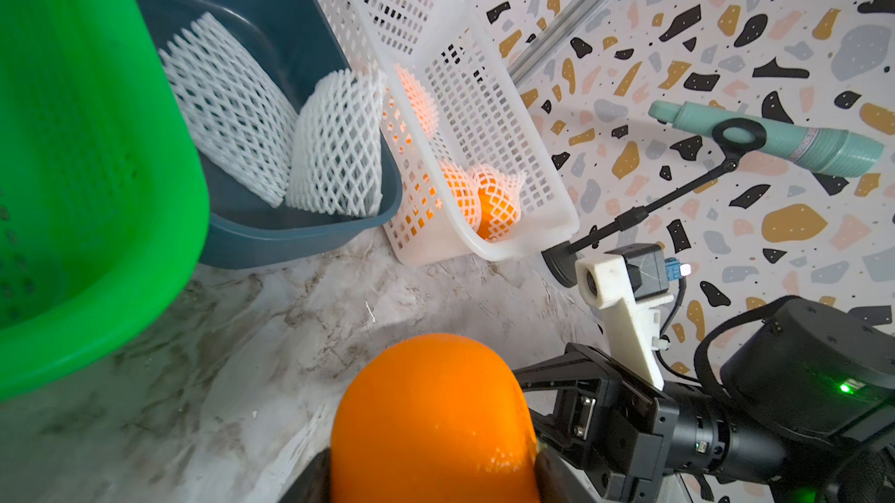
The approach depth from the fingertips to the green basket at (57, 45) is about 9.8 centimetres.
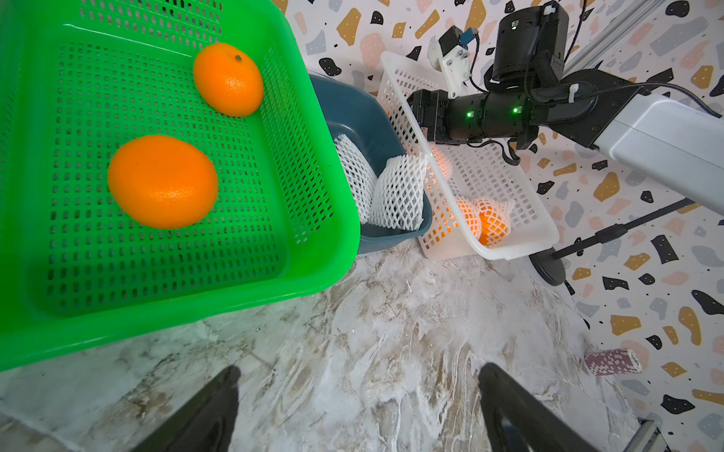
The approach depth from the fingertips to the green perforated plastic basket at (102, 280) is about 9.7 centimetres.
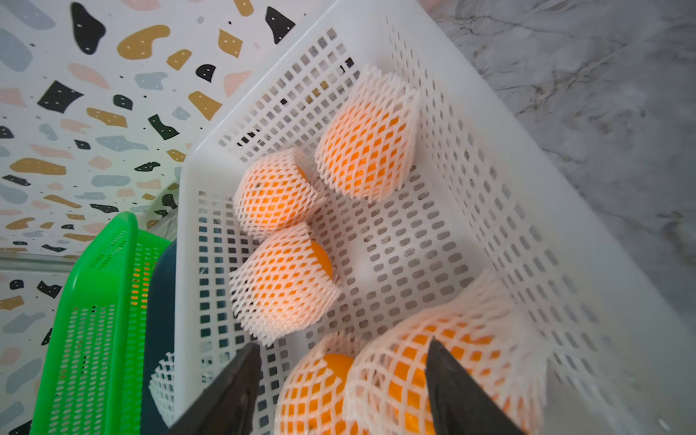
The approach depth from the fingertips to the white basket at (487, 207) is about 6.7 centimetres.
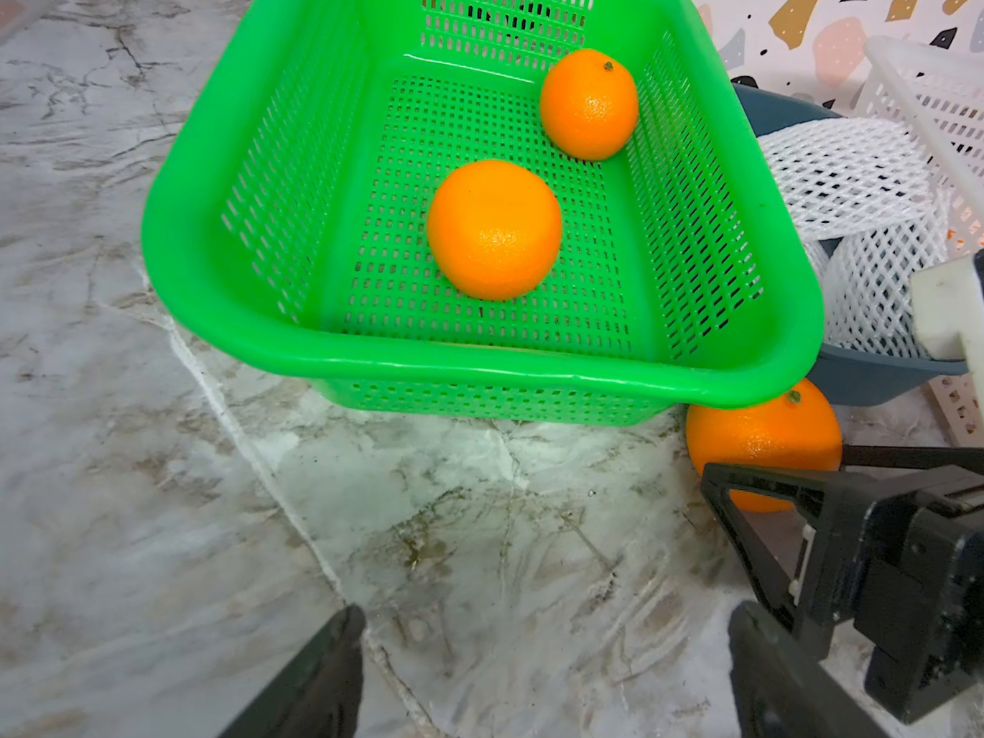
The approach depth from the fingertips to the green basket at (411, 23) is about 37.4 centimetres.
